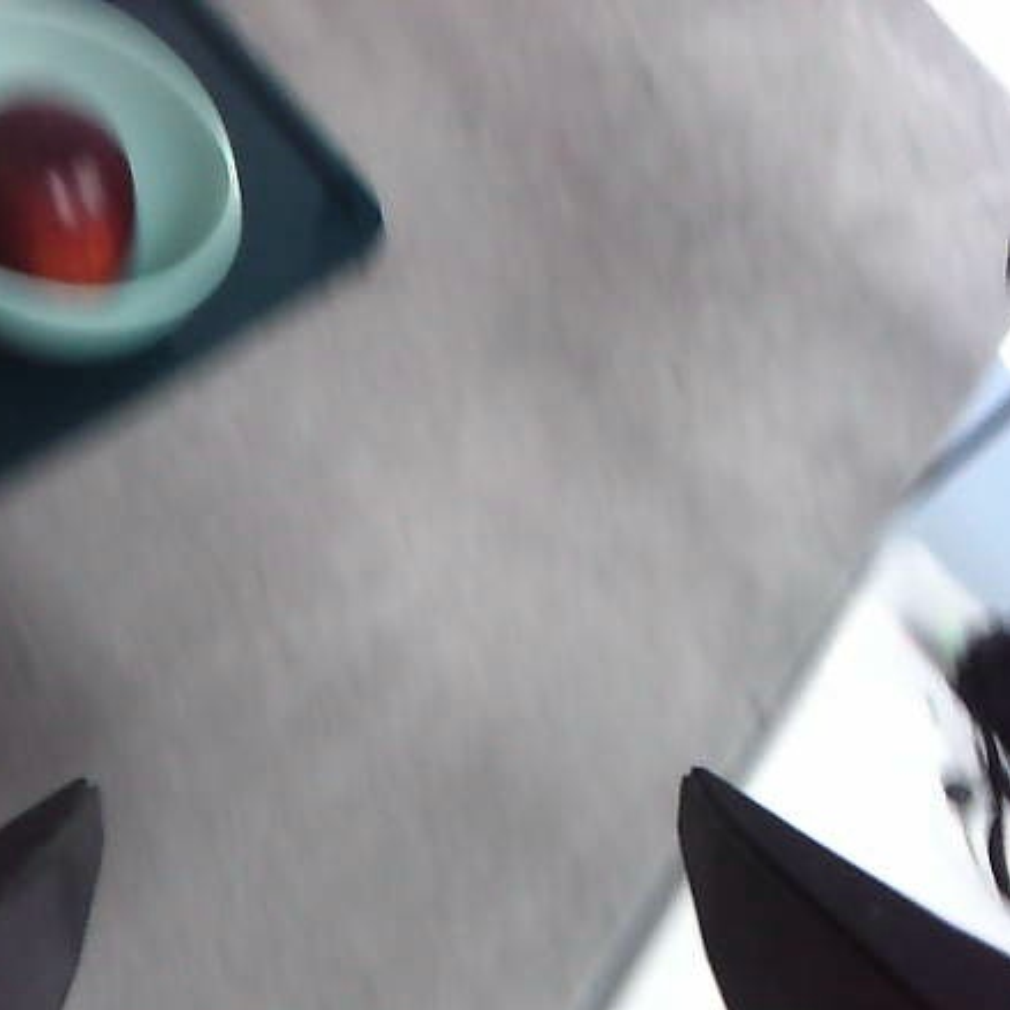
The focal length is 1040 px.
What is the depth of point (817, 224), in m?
0.620
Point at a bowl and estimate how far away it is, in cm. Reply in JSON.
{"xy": [185, 162], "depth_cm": 38.6}
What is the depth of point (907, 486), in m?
0.557
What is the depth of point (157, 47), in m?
0.454
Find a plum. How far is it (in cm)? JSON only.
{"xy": [49, 194], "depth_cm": 33.8}
